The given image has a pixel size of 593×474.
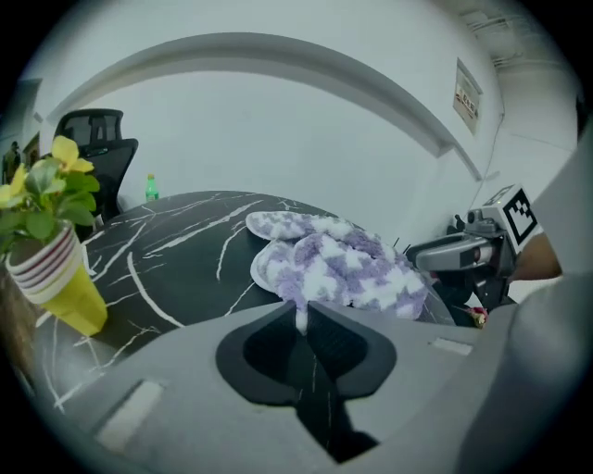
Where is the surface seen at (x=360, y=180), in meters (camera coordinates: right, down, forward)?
(0.398, -0.335, 0.830)

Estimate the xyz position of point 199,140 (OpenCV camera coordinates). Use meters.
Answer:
(-0.572, -0.535, 0.620)

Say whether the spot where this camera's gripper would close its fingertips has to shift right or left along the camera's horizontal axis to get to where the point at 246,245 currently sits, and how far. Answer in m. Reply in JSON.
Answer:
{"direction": "left", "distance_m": 0.105}

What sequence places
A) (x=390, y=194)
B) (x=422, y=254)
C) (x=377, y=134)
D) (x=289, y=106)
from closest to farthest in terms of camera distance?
1. (x=422, y=254)
2. (x=289, y=106)
3. (x=377, y=134)
4. (x=390, y=194)

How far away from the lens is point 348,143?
0.710 meters

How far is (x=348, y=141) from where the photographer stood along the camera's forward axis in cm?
70.5

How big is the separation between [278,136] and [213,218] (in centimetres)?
62.6

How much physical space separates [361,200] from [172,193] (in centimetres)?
129.7

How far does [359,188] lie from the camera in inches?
33.63

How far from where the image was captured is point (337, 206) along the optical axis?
90.8cm

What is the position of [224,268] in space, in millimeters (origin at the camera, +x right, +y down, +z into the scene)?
(-109, 53, 188)

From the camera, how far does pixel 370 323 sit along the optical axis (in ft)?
0.224

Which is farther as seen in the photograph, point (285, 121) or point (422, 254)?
point (285, 121)

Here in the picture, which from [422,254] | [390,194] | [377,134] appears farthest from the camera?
[390,194]

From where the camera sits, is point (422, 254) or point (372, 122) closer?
point (422, 254)

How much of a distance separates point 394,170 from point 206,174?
1.215 metres

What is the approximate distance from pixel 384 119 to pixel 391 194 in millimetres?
510

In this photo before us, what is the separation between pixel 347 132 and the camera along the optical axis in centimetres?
68.0

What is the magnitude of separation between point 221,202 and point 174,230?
0.610 feet

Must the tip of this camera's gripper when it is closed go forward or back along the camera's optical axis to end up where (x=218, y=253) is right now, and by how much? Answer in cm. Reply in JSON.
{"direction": "forward", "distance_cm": 10.0}

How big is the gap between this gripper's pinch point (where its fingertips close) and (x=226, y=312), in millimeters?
101

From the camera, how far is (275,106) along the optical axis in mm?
585

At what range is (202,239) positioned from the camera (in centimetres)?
22.5

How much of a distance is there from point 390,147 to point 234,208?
974 millimetres

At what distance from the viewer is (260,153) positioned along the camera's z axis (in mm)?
705

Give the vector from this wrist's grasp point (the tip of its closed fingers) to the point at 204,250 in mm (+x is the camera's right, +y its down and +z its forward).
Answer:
(-164, -24, 95)
